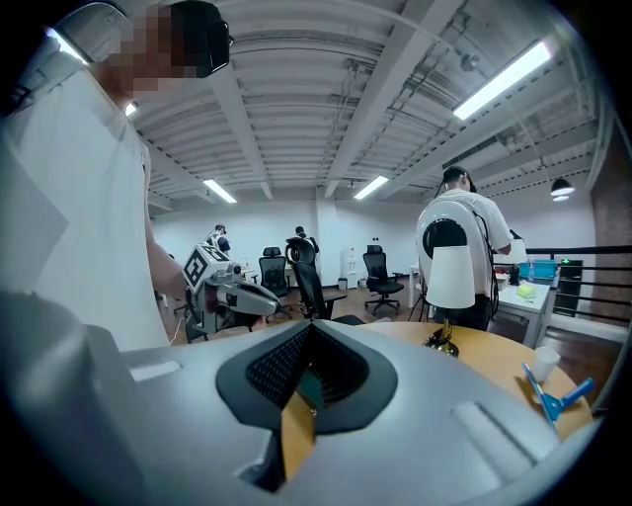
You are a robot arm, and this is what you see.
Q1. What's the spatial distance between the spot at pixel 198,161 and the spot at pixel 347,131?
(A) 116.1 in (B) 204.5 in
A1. (A) 116.1 in

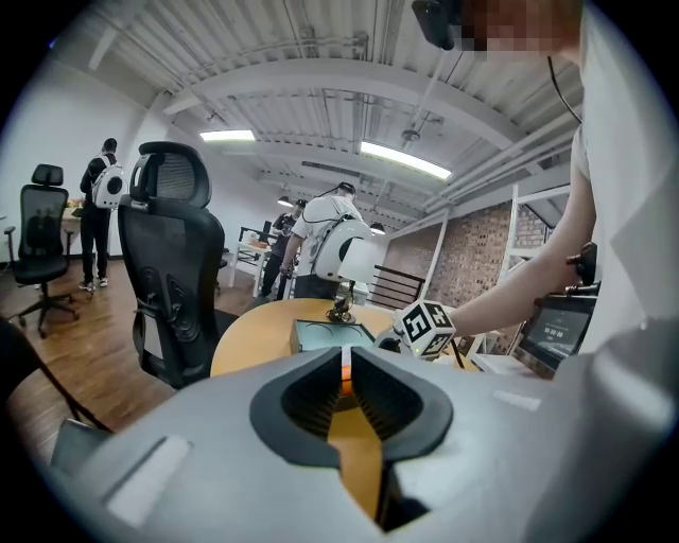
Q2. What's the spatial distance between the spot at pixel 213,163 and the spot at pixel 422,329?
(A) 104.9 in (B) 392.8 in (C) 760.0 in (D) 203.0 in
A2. (D) 203.0 in

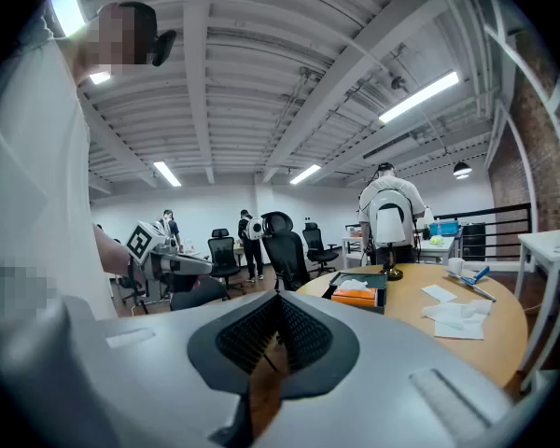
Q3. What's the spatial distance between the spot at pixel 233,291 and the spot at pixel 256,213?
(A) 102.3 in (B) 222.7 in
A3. (A) 102.3 in

